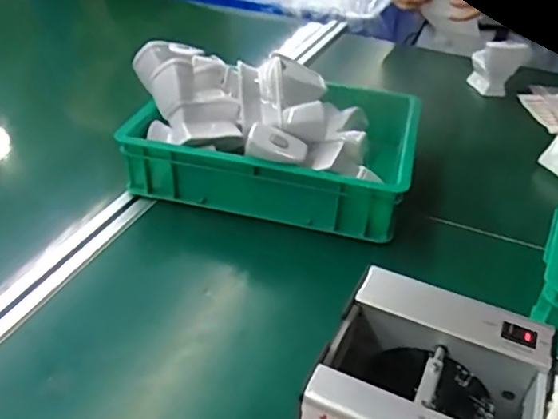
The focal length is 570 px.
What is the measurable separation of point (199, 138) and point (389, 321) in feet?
1.18

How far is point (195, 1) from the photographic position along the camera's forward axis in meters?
1.45

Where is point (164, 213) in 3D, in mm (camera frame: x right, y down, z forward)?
(-140, 5, 691)

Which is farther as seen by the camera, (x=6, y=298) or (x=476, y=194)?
(x=476, y=194)

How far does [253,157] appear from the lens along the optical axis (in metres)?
0.64

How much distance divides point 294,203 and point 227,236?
134mm

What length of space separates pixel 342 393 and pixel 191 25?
1.47m

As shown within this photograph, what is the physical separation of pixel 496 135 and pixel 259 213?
1.552 ft

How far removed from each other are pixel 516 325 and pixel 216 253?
0.45 meters

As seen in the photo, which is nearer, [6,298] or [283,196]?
[6,298]

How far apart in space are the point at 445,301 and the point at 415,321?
0.03m

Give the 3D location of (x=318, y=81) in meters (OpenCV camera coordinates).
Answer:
(0.053, -0.172, 0.766)

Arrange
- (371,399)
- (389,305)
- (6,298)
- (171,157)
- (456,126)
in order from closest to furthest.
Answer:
(371,399)
(389,305)
(6,298)
(171,157)
(456,126)

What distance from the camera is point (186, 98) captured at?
63.6 cm

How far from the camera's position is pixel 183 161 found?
64.2 cm

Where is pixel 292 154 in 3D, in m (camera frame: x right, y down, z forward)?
(0.015, -0.060, 0.624)

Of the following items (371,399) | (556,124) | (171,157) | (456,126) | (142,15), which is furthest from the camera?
(142,15)

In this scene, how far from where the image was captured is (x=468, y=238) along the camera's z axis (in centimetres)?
64.4

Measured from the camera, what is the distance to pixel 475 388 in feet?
1.22

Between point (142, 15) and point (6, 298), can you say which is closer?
point (6, 298)

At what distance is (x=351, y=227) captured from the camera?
63.5 cm

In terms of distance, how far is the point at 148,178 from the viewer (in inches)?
26.65

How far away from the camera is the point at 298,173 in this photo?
61.6 cm
